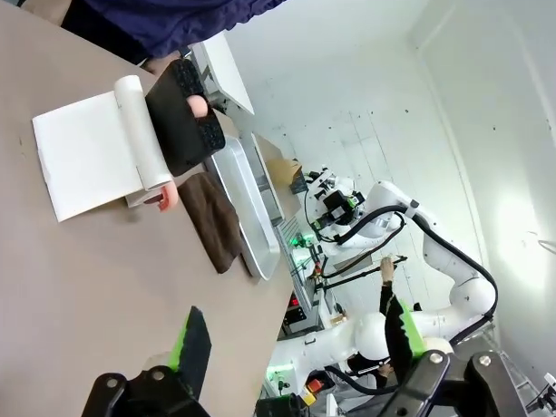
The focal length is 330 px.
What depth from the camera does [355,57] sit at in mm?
3950

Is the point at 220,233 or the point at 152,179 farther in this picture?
the point at 220,233

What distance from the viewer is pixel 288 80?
4131mm

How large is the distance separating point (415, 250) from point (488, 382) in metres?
4.32

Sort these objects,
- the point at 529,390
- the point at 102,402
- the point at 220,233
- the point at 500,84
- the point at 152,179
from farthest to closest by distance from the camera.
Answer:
1. the point at 529,390
2. the point at 500,84
3. the point at 220,233
4. the point at 152,179
5. the point at 102,402

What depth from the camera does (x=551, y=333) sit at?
236.0cm

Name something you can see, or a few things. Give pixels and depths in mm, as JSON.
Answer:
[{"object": "cloth", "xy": [215, 220], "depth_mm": 581}, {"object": "table", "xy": [79, 293], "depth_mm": 241}]

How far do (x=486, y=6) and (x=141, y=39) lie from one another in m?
2.67

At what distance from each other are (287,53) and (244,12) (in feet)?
11.66

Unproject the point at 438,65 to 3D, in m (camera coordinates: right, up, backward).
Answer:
(1.875, 1.715, -3.313)

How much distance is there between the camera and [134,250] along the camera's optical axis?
0.34 metres

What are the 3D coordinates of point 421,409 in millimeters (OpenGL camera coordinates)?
(37, -52, -68)

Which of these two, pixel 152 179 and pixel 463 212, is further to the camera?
pixel 463 212

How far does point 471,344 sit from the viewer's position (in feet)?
13.56

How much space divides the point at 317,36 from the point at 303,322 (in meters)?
3.14

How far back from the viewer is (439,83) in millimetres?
3511

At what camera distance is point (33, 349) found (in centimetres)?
17.1

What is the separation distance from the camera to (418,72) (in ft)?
12.56
